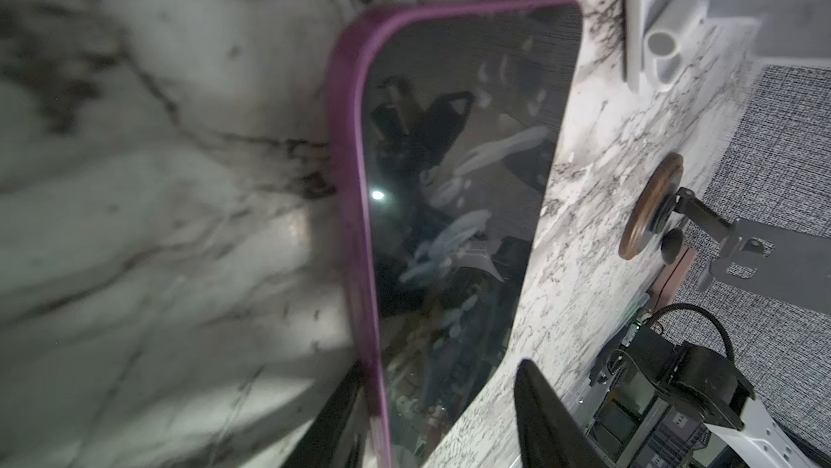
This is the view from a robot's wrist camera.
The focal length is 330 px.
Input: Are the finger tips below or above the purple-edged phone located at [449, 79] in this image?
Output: below
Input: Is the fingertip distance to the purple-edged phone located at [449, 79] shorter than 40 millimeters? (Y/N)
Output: N
